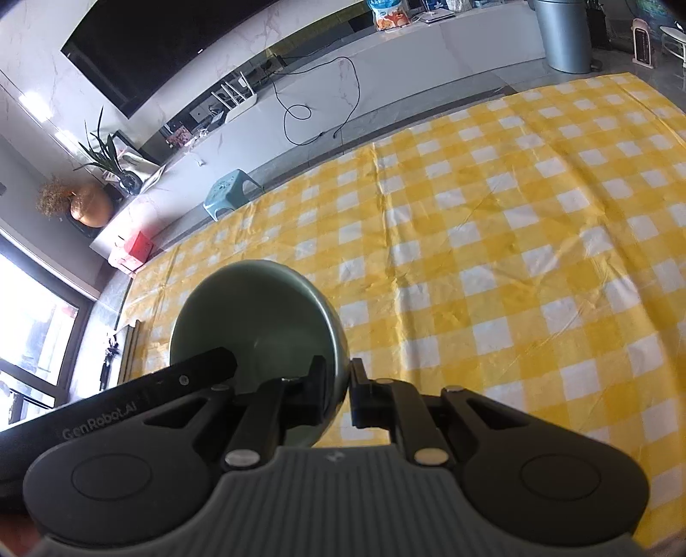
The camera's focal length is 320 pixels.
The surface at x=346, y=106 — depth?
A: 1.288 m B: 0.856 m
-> A
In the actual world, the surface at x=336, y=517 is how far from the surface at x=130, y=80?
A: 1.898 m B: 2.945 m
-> A
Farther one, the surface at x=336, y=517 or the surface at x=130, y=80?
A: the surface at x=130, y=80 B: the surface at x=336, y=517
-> A
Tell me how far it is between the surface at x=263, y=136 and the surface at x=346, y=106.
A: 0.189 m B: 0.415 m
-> B
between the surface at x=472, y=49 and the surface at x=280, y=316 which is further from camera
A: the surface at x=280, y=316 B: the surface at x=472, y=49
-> B
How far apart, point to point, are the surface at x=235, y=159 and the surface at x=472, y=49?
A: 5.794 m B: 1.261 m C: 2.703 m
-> B
